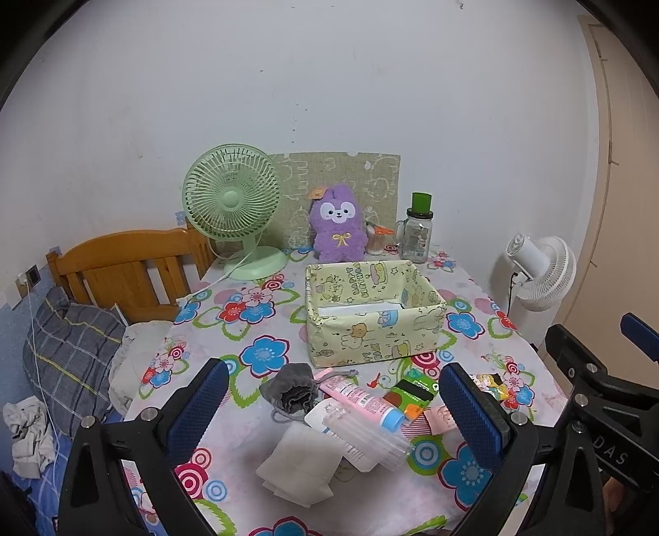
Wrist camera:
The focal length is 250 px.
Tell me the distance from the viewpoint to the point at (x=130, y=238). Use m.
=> 0.641 meters
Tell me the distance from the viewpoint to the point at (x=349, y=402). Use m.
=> 0.298 meters
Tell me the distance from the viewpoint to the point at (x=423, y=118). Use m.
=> 0.583 meters
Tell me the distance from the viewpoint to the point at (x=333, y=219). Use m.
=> 0.628 meters
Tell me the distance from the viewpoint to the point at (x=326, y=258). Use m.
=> 0.644 meters
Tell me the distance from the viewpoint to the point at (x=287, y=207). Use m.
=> 0.702 meters
